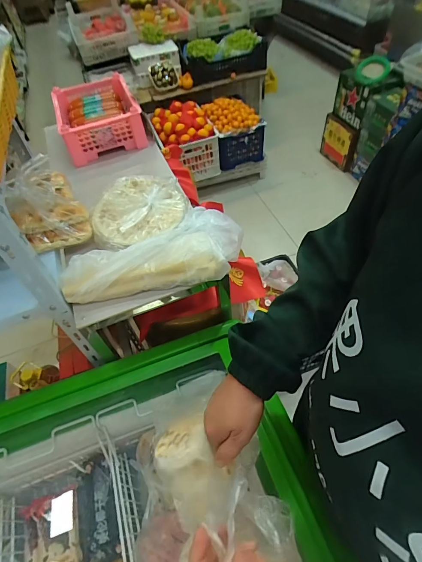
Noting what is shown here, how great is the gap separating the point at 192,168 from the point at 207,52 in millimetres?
647

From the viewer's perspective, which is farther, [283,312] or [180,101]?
[180,101]

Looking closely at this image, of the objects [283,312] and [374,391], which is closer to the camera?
[374,391]

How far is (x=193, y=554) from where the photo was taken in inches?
12.11

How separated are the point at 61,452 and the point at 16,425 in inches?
4.80

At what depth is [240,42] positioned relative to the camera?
2.283 meters

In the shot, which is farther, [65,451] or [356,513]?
[65,451]

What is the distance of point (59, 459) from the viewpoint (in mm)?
744

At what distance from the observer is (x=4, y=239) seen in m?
0.462

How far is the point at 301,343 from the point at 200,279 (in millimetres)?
271

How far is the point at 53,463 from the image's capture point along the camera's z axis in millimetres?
745

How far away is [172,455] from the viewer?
512mm

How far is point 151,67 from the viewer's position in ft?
5.717

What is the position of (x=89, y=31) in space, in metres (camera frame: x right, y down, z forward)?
(-0.704, -1.447, 1.912)

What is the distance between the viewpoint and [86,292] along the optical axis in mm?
591

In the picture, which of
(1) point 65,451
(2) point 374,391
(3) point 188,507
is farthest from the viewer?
(1) point 65,451

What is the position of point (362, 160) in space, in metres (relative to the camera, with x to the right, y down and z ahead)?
(1.016, -0.809, 2.211)

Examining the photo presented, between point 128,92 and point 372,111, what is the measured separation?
5.647ft

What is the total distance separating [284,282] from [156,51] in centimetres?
136.6

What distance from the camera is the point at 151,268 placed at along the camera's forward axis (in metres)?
0.595

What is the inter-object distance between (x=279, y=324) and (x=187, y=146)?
1.571 meters

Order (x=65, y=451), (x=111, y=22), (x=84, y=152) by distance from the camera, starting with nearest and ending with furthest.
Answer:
1. (x=65, y=451)
2. (x=84, y=152)
3. (x=111, y=22)

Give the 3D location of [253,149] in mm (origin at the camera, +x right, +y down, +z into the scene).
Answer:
(264, -814, 2043)
